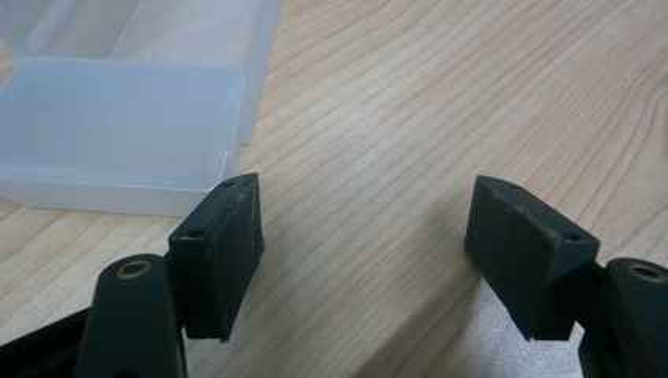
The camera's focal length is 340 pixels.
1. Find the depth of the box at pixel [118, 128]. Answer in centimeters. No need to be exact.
10 centimeters
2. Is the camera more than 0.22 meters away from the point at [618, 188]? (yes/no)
no
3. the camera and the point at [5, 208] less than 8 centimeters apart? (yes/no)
no
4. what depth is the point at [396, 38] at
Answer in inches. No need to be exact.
6 inches
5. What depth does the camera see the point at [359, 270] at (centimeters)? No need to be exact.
10 centimeters
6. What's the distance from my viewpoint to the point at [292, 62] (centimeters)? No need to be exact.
14 centimeters
